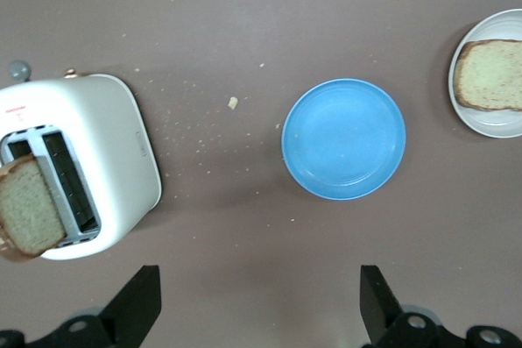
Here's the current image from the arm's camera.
- With the camera turning rightward, would whatever is at the centre of the current view leave the shot later or earlier than the toaster at <81, 124>?
= later
- Would shoving the blue plate at <343, 131> leftward bring it closer to the middle of the picture?
= yes
- A vertical line starts at the photo's centre and slides sideways. To reach a side edge without ever crossing the toaster at <81, 124>, which way should it slide, left or right?
= right
